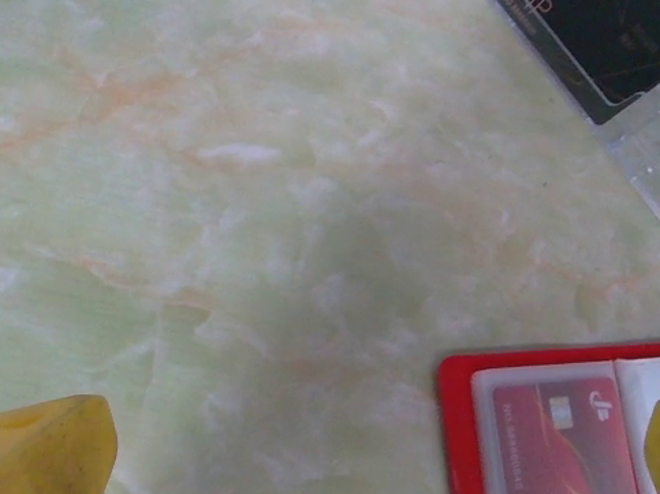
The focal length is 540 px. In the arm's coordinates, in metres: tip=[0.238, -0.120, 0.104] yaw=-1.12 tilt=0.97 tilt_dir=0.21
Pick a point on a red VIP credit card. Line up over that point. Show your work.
Red VIP credit card: at (559, 476)
Going straight down, the gripper lands at: (288, 421)
Error right in the picture ≈ 0.094 m
Error up in the picture ≈ -0.015 m
Picture right, in the arm's axes = (cos(yaw), sin(yaw)) = (cos(-1.12), sin(-1.12)) = (0.436, -0.900)
Picture up, in the arm's axes = (-sin(yaw), cos(yaw)) = (0.900, 0.436)
Move = error right * picture right + error up * picture up = 0.094 * (0.436, -0.900) + (-0.015) * (0.900, 0.436) = (0.027, -0.091) m
New position = tip + move = (0.238, -0.120) + (0.027, -0.091) = (0.265, -0.211) m
Distance to move = sqrt(0.027^2 + (-0.091)^2) = 0.095 m
Lined up before moving (within 0.02 m)? 0.095 >= 0.02, so no
